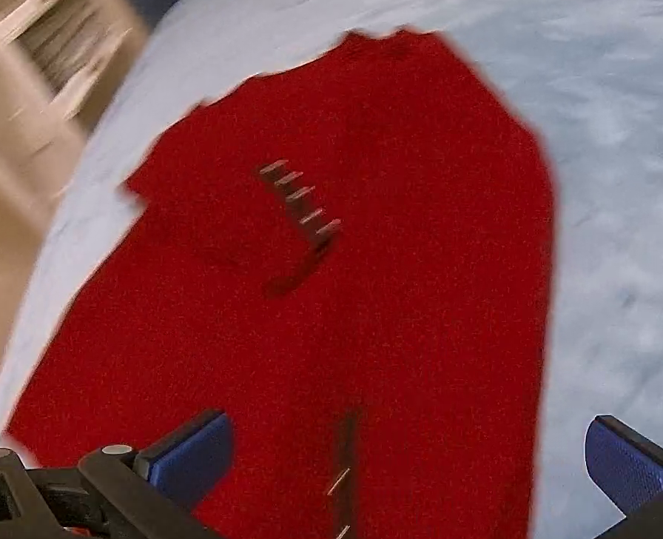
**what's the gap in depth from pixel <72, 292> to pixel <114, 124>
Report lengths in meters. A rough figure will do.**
Approximately 0.31 m.

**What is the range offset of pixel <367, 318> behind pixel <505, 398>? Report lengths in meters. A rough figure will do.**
Approximately 0.08 m.

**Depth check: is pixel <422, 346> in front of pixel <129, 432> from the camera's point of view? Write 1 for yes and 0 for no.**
1

